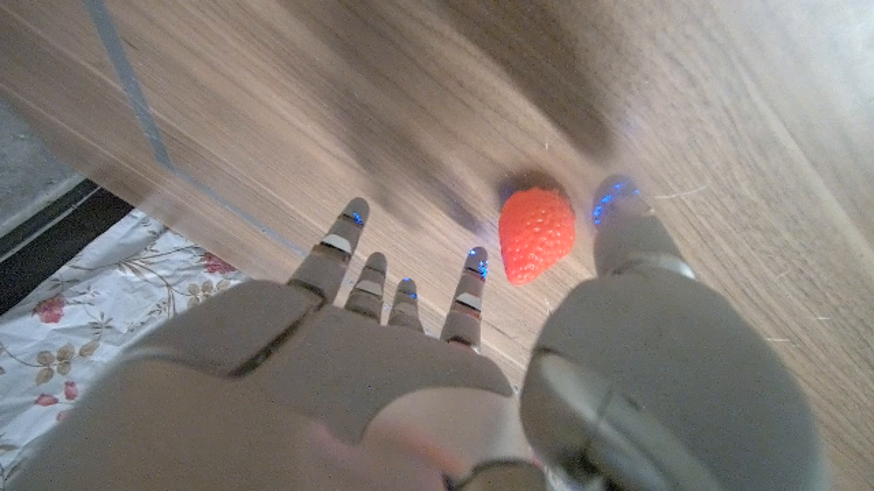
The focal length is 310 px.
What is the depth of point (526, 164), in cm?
15.8
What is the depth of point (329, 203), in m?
0.26
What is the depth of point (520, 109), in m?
0.14
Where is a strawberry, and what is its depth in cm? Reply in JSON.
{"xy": [533, 232], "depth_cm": 14.4}
